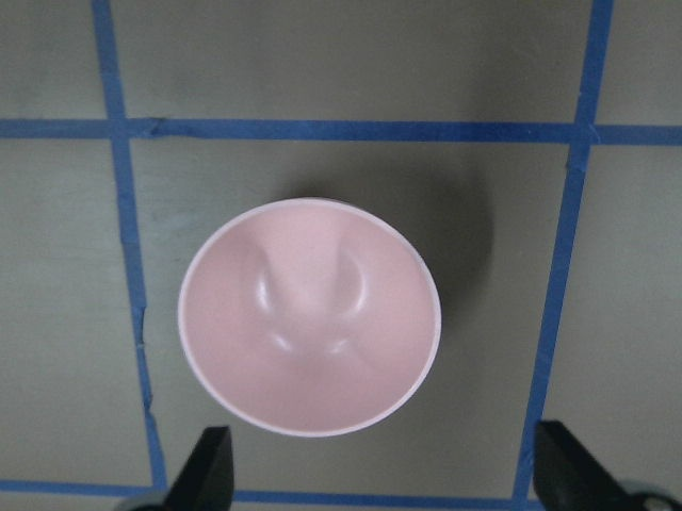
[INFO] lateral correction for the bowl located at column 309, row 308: left: 3 cm
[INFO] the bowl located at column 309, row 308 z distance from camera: 28 cm
